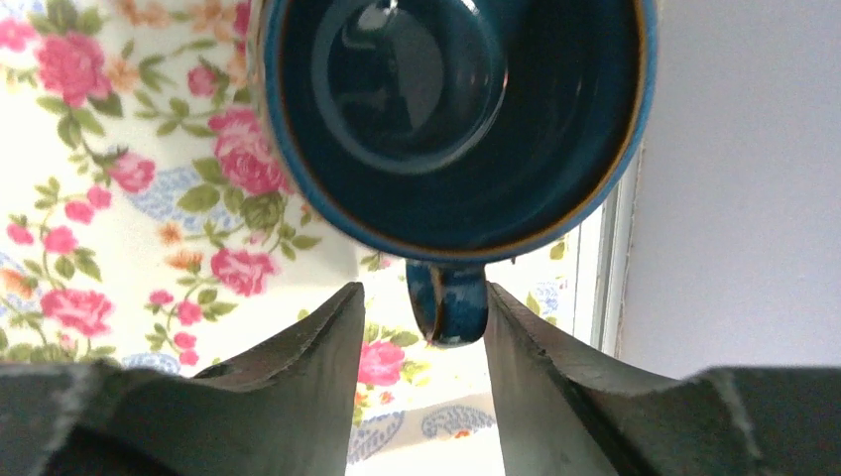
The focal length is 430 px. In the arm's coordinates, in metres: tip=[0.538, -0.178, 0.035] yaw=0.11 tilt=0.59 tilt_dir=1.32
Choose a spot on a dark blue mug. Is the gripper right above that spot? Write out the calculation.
Dark blue mug: pixel (453, 109)
Where the gripper would land: (422, 288)
Gap right in the picture ~ 0.009 m
Gap up in the picture ~ 0.059 m
Picture right, in the arm's axes = (cos(yaw), sin(yaw)) = (cos(0.11), sin(0.11)) = (0.994, 0.110)
Picture up, in the arm's axes = (-sin(yaw), cos(yaw)) = (-0.110, 0.994)
Move = gap right * picture right + gap up * picture up = 0.009 * (0.994, 0.110) + 0.059 * (-0.110, 0.994) = (0.002, 0.060) m
New position = tip + move = (0.538, -0.178) + (0.002, 0.060) = (0.540, -0.118) m
Distance to move = sqrt(0.002**2 + 0.060**2) = 0.060 m
Lined up (within 0.02 m)? 0.060 >= 0.02, so no
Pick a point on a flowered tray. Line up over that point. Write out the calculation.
Flowered tray: pixel (171, 257)
Where the gripper would land: (422, 288)
Gap right in the picture ~ -0.082 m
Gap up in the picture ~ 0.014 m
Picture right, in the arm's axes = (cos(yaw), sin(yaw)) = (cos(0.11), sin(0.11)) = (0.994, 0.110)
Picture up, in the arm's axes = (-sin(yaw), cos(yaw)) = (-0.110, 0.994)
Move = gap right * picture right + gap up * picture up = -0.082 * (0.994, 0.110) + 0.014 * (-0.110, 0.994) = (-0.083, 0.005) m
New position = tip + move = (0.538, -0.178) + (-0.083, 0.005) = (0.455, -0.173) m
Distance to move = sqrt((-0.083)**2 + 0.005**2) = 0.083 m
Lined up before moving (within 0.02 m)? 0.083 >= 0.02, so no
